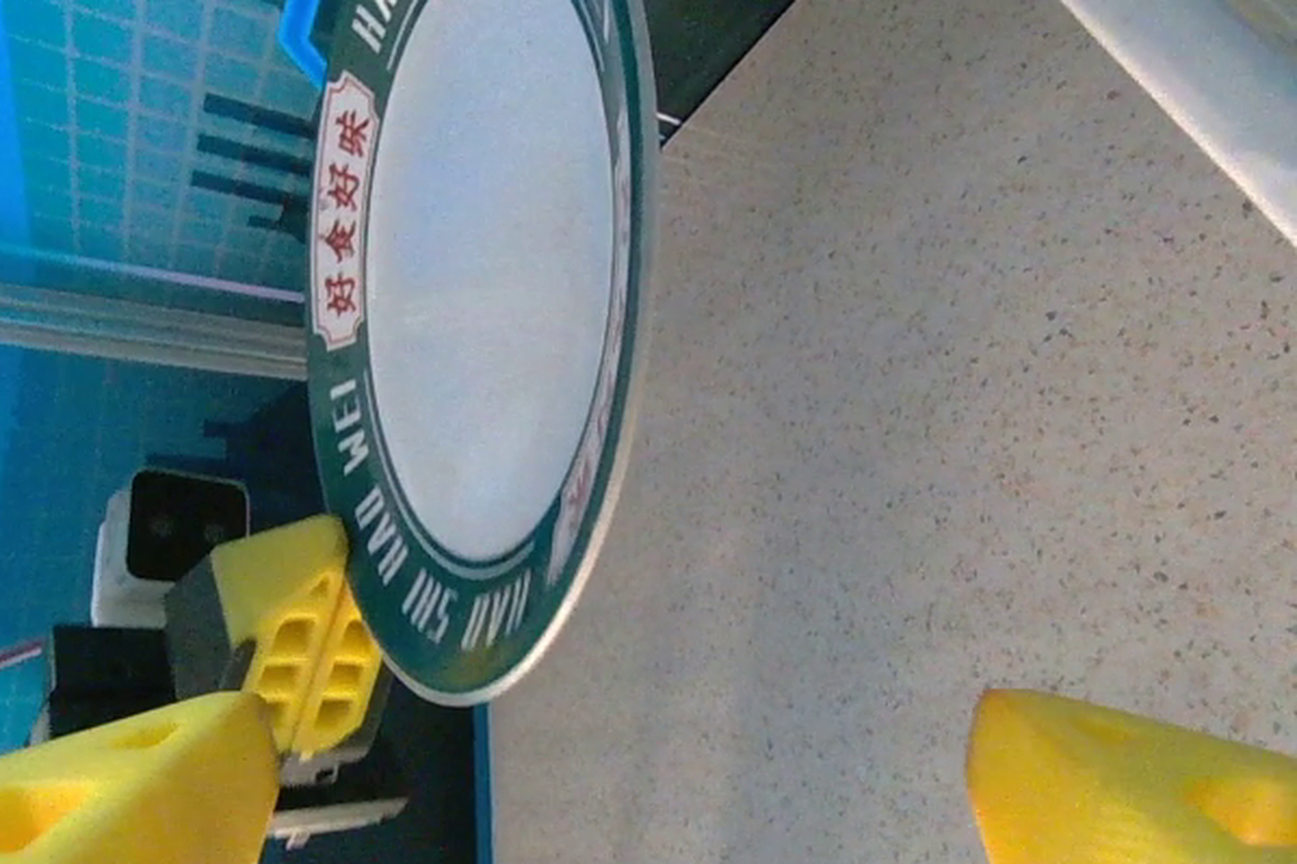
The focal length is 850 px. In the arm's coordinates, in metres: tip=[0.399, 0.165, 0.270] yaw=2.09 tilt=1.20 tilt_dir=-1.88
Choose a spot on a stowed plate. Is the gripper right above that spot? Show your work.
Stowed plate: at (486, 152)
Where the gripper would land: right of the image
Error right in the image ≈ -0.069 m
Error up in the image ≈ 0.119 m
Image right, in the arm's axes = (cos(yaw), sin(yaw)) = (cos(2.09), sin(2.09)) = (-0.496, 0.868)
Image up, in the arm's axes = (-sin(yaw), cos(yaw)) = (-0.868, -0.496)
Move = error right × image right + error up × image up = -0.069 × (-0.496, 0.868) + 0.119 × (-0.868, -0.496) = (-0.069, -0.119) m
Goal = tip + move = (0.399, 0.165) + (-0.069, -0.119) = (0.330, 0.046) m
Distance to move = √((-0.069)² + (-0.119)²) = 0.138 m
Lined up (within 0.02 m)? 0.138 ≥ 0.02, so no
